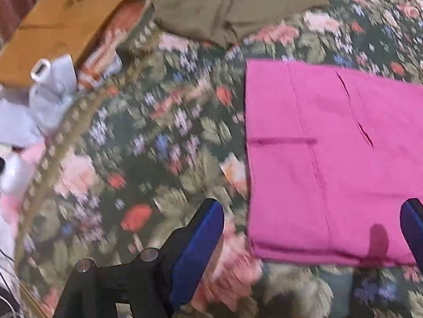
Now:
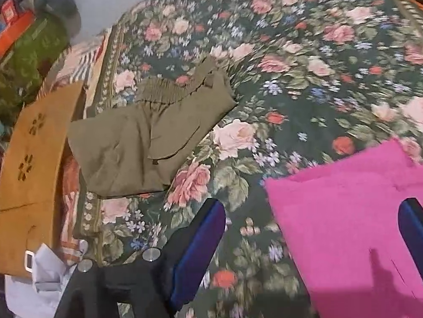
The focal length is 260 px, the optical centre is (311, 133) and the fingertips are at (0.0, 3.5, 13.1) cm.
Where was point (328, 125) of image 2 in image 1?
[390, 52]
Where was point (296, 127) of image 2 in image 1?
[368, 40]
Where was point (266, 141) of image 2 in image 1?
[346, 35]
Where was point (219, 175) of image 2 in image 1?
[305, 37]
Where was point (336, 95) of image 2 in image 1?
[399, 40]
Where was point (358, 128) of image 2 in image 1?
[410, 65]
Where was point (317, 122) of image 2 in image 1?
[383, 46]
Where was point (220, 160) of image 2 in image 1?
[308, 29]
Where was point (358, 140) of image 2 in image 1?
[408, 72]
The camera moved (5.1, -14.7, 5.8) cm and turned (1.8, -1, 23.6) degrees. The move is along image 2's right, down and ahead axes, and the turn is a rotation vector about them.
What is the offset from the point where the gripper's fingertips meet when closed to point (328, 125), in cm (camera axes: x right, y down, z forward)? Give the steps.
In image 1: (390, 52)
Lens distortion: too large to triangulate
Depth ≈ 32.9 cm
Right of the camera = (x - centre x) × depth / focal length = (328 - 311) × 32.9 / 260 = 2.2 cm
Down from the camera = (y - centre y) × depth / focal length = (125 - 133) × 32.9 / 260 = -1.0 cm
Offset = (right, down, depth) - fingertips = (2.2, -1.0, 32.9) - (0.0, 3.5, 13.1) = (2.2, -4.5, 19.8) cm
Between the fingers? no
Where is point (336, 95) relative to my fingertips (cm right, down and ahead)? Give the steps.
In image 1: (399, 40)
Lens distortion: too large to triangulate
Depth ≈ 36.2 cm
Right of the camera = (x - centre x) × depth / focal length = (336 - 311) × 36.2 / 260 = 3.5 cm
Down from the camera = (y - centre y) × depth / focal length = (95 - 133) × 36.2 / 260 = -5.3 cm
Offset = (right, down, depth) - fingertips = (3.5, -5.3, 36.2) - (0.0, 3.5, 13.1) = (3.5, -8.8, 23.1) cm
Between the fingers? no
